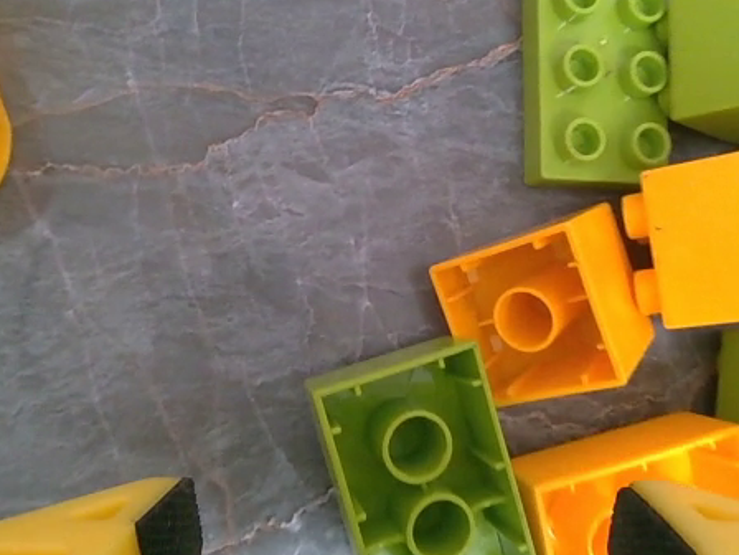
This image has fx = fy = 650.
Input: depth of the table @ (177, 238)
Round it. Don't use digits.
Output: Thirteen centimetres.
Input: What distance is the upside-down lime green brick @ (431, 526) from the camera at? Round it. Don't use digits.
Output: Twelve centimetres.
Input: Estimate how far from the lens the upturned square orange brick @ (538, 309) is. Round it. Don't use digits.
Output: Thirteen centimetres.
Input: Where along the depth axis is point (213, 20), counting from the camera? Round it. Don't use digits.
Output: Fourteen centimetres.
